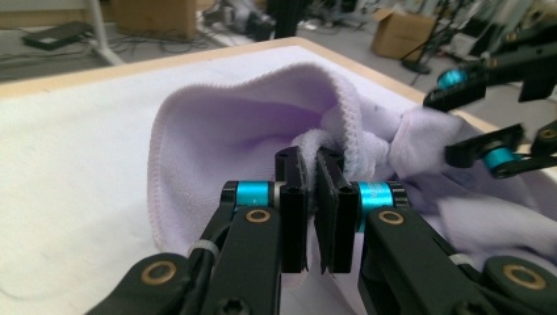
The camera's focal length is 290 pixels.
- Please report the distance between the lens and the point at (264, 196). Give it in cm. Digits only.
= 8.2
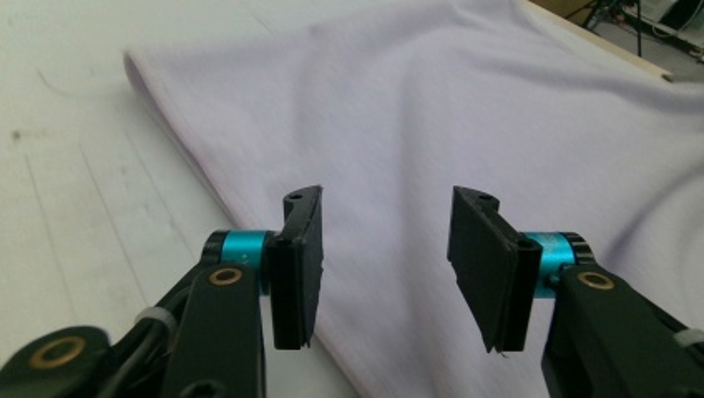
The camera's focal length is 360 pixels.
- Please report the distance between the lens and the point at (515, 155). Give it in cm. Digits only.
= 22.5
